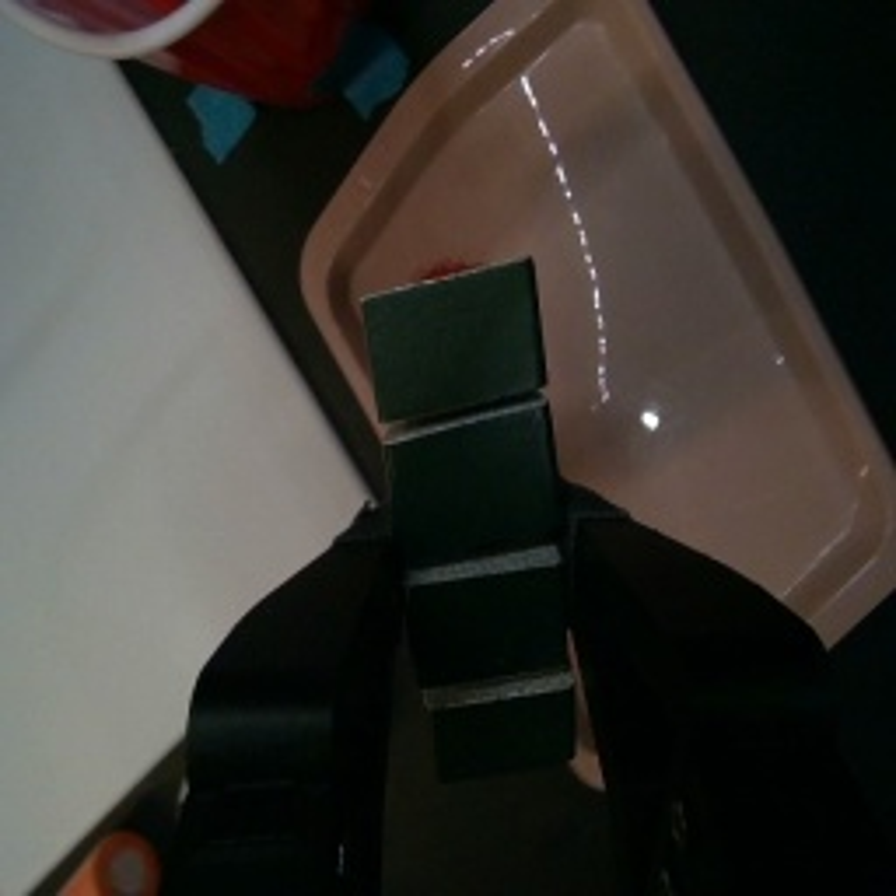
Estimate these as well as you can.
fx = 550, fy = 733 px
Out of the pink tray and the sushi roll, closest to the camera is the sushi roll.
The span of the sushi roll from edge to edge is 33 mm.
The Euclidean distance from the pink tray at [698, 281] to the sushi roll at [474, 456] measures 156 mm.
